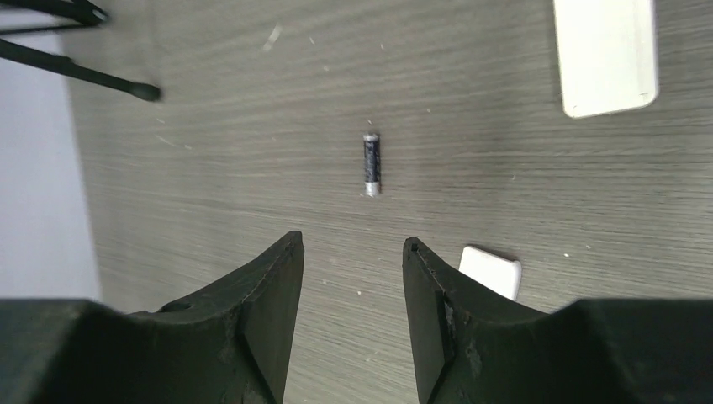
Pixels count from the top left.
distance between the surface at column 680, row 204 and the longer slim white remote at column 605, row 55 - 8.0 centimetres
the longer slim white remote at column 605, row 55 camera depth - 15.9 centimetres
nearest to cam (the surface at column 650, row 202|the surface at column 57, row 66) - the surface at column 650, row 202
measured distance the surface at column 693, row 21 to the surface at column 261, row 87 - 27.4 centimetres
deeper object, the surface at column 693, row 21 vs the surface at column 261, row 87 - the surface at column 261, row 87
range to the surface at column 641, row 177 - 17.7 centimetres
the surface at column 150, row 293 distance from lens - 48.5 centimetres
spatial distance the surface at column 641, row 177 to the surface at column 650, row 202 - 1.3 centimetres
